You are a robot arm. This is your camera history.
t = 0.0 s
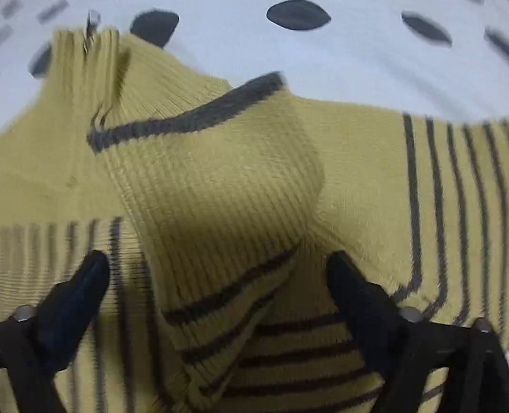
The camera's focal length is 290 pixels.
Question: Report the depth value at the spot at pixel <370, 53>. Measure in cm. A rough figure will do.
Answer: around 23 centimetres

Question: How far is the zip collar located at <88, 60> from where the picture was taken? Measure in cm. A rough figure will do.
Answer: around 20 centimetres

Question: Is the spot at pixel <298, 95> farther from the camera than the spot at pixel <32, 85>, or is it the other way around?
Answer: the spot at pixel <32, 85>

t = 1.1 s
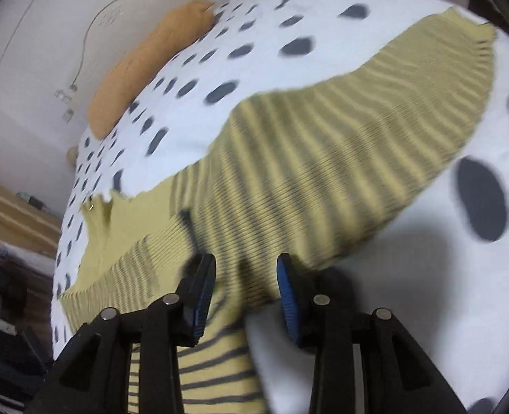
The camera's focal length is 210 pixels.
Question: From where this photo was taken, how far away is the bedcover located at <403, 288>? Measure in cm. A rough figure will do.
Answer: around 10 centimetres

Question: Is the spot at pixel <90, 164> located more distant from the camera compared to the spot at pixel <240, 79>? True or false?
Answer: true

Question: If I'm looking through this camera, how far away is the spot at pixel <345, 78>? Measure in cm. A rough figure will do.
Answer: around 18 centimetres

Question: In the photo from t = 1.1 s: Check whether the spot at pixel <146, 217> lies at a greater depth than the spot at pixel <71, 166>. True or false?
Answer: false

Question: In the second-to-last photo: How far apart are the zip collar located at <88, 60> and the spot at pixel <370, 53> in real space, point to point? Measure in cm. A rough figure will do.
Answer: around 26 centimetres

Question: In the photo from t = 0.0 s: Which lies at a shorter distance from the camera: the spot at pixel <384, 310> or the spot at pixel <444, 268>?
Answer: the spot at pixel <384, 310>

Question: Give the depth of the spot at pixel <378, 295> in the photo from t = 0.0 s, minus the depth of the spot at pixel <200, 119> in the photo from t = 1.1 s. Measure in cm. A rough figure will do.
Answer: -22 centimetres

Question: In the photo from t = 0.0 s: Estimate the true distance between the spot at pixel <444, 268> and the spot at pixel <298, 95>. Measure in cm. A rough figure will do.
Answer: around 16 centimetres

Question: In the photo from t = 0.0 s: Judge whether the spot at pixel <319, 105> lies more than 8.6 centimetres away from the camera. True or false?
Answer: true

